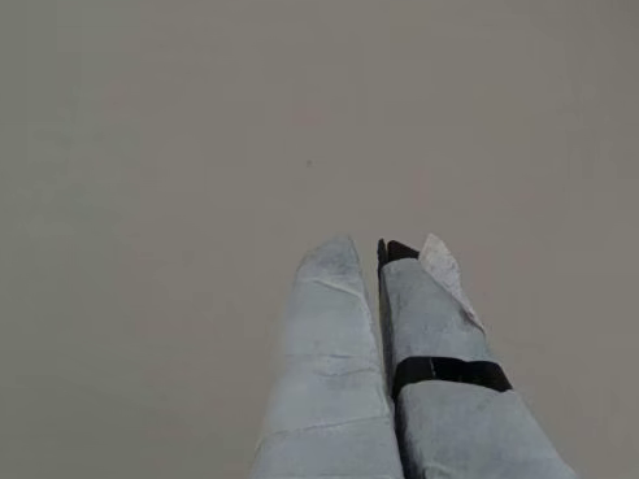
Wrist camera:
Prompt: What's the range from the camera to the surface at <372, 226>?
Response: 8.3 inches

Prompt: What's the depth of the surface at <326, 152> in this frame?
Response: 8.6 inches

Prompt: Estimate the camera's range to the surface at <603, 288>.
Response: 7.9 inches

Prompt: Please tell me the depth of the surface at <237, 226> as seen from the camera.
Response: 8.3 inches

